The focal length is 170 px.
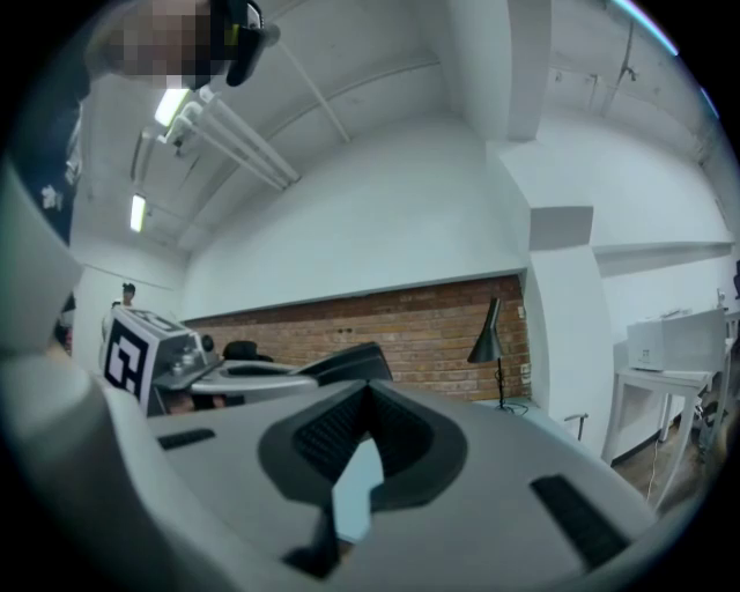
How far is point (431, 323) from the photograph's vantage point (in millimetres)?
925

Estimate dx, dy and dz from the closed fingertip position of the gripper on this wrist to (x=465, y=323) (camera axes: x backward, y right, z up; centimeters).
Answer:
(-75.1, 50.1, -8.7)

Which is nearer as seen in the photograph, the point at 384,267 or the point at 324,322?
the point at 384,267

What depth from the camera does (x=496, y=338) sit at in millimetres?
576

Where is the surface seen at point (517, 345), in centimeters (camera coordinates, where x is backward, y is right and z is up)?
(-73.1, 75.2, -25.1)

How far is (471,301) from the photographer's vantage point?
34.13 inches

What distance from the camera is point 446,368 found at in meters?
0.846

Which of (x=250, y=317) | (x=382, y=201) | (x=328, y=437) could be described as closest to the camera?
(x=328, y=437)

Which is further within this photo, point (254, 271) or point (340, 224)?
point (254, 271)

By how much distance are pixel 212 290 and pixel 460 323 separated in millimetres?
2683

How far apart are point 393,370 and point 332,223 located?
104.5 cm

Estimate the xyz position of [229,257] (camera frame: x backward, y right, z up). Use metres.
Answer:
(-1.694, -1.707, 0.474)

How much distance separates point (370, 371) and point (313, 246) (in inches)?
46.32

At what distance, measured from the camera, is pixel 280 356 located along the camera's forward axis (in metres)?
1.279

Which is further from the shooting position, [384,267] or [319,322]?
[319,322]

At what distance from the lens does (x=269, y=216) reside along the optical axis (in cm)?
151.2

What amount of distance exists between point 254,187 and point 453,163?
2.286 meters

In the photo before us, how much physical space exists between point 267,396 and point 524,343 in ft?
3.523

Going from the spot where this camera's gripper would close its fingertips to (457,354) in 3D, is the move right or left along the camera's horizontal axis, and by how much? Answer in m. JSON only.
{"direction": "right", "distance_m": 0.454}

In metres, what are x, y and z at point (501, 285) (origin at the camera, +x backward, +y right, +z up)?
(-0.819, 0.700, 0.065)

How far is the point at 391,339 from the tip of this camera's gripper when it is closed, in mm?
911

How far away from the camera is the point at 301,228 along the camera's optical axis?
1.272 metres

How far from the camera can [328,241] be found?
1.131 metres

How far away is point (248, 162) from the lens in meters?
1.197

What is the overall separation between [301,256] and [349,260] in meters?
0.427

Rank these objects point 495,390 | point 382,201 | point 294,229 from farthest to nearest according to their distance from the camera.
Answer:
point 294,229 → point 382,201 → point 495,390

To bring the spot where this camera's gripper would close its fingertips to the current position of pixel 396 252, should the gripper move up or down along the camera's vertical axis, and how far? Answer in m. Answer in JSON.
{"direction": "up", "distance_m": 0.298}
